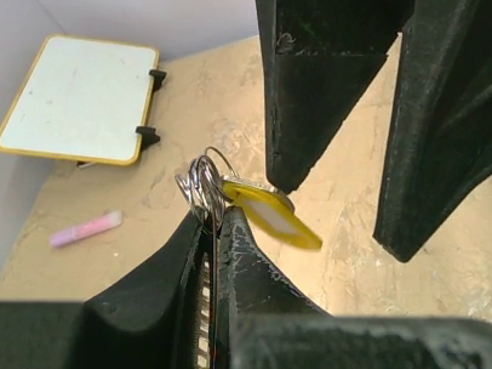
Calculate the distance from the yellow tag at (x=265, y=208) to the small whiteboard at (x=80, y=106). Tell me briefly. They're about 68.4 cm apart.
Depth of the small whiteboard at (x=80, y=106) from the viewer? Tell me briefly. Somewhere near 76.9 cm.
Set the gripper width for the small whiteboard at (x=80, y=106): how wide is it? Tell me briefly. roughly 21.0 cm
